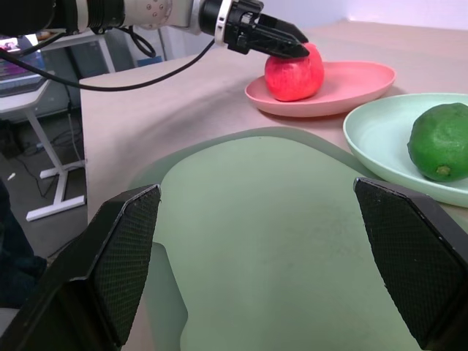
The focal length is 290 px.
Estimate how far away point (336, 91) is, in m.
0.402
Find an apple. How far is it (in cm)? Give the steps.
Pixel: (295, 80)
Endpoints: (266, 86), (322, 64)
Span in the image = √((322 - 266)² + (86 - 64)²) = 60 px
True span ≈ 7.4 cm
Depth = focal length × true span / span in the image = 290 × 7.4 / 60 = 35.8 cm
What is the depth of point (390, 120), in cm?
31.0
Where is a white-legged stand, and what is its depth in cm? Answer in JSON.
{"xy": [59, 206], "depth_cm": 148.2}
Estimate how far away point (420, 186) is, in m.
0.202
